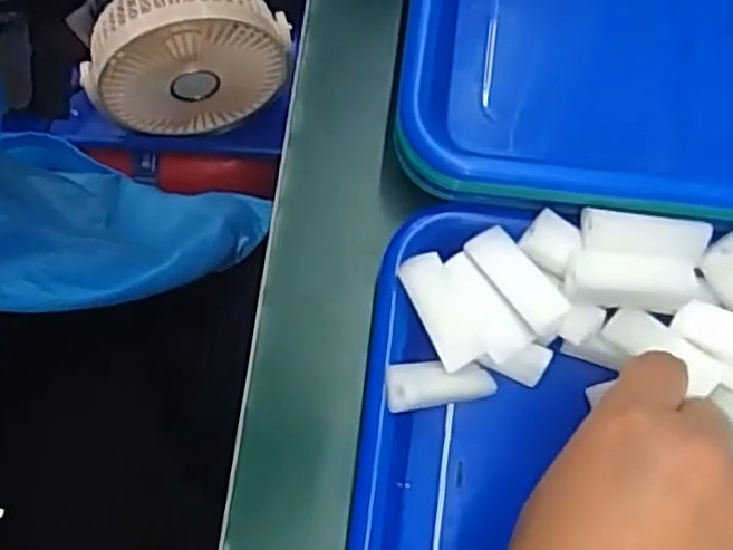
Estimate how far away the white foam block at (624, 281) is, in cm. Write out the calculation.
Edge pixels: (565, 272), (701, 289)
Actual span ≈ 5.2 cm
Span in pixels = √((701 − 565)² + (289 − 272)²) = 137 px
Focal length ≈ 780 px
Distance = focal length × actual span / span in pixels = 780 × 5.2 / 137 = 29.6 cm
